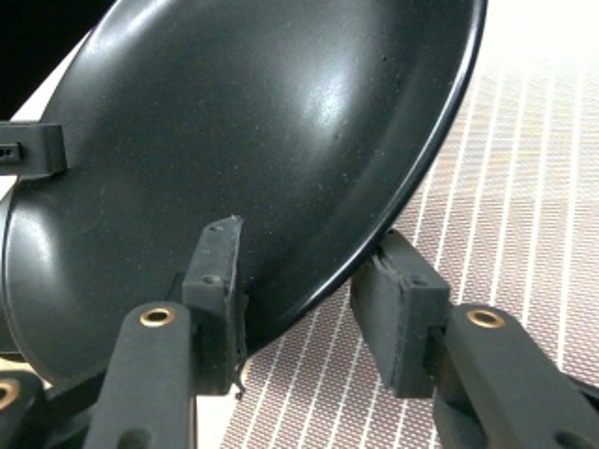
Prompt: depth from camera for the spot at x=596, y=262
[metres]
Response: 0.180 metres.

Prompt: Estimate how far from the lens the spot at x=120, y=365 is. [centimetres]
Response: 5.7 centimetres.

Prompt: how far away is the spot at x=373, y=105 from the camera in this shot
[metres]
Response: 0.111 metres.

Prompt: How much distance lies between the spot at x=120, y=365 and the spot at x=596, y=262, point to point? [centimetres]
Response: 19.4 centimetres.

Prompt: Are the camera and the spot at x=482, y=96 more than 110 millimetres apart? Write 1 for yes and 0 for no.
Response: 1

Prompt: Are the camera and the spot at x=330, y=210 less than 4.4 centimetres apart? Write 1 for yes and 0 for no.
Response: 0

